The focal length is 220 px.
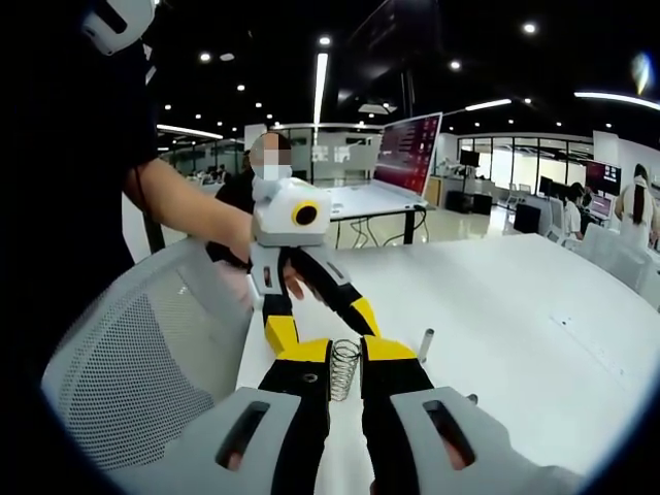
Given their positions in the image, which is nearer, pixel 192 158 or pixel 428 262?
pixel 428 262

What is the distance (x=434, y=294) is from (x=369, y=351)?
37.0 centimetres

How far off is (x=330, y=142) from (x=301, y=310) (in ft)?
18.057

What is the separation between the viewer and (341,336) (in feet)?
1.031

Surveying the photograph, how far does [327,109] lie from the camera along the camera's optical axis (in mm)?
4895

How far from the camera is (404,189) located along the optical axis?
1.919 ft

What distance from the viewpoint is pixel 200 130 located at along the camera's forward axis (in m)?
4.398

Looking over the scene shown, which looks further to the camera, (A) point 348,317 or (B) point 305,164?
(B) point 305,164

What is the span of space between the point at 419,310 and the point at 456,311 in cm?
7.4

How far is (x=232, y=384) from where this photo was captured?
0.226 meters

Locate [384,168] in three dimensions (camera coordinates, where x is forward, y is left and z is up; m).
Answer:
(0.724, -0.159, 0.261)

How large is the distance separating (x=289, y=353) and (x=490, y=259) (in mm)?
670

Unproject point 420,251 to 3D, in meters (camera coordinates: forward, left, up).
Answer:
(0.626, -0.245, -0.024)

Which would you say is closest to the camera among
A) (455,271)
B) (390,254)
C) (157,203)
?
(157,203)

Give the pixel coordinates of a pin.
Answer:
(425, 347)

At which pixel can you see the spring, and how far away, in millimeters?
(342, 370), 115 millimeters

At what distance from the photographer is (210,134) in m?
4.580

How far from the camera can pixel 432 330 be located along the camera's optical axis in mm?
241

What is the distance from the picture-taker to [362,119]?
516.9 cm
